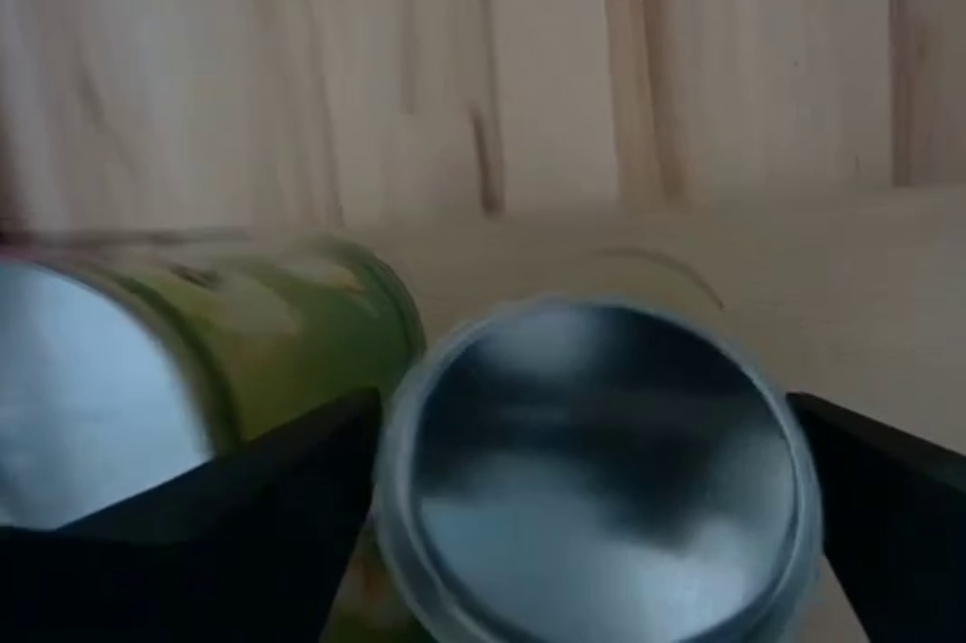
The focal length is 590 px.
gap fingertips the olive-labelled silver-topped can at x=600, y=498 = 0.024 meters
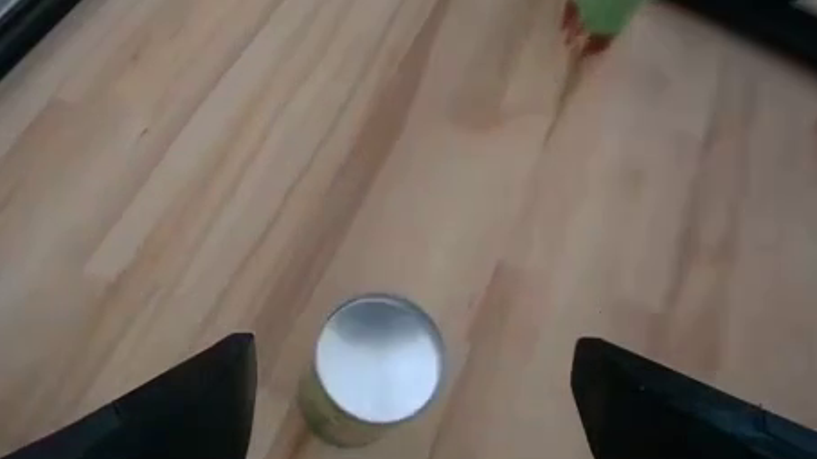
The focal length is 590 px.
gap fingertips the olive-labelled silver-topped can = 0.180 meters
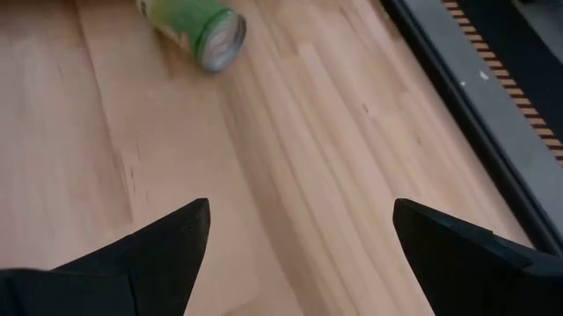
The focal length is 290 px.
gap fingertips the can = 0.235 meters
